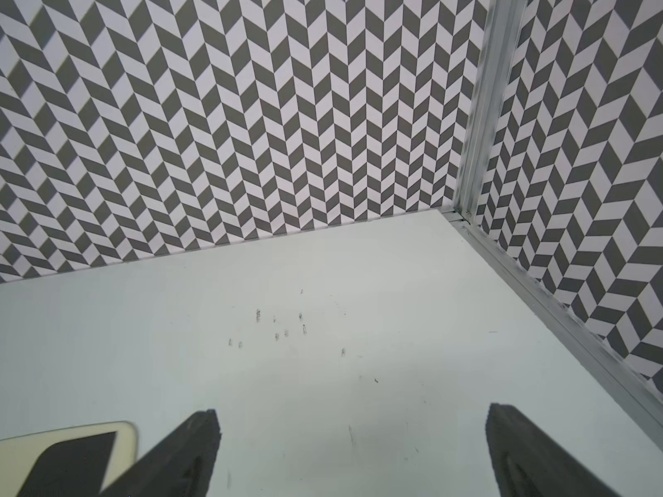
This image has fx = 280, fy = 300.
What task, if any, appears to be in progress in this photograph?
No specific task is evident, as the gripper is merely positioned over a mostly empty white surface.
Checking: how far is the spot at (124,435) from my camera right now?
about 23.1 centimeters
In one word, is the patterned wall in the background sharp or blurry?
Sharp
Which has the larger depth value, pixel (347,135) or pixel (422,431)?
pixel (347,135)
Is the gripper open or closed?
The gripper is open, with its two dark fingers spread apart.
Of the spot at (73,456) and pixel (364,89), which sits deeper in the scene?
pixel (364,89)
distance from camera to pixel (18,204)?
about 38.0 centimeters
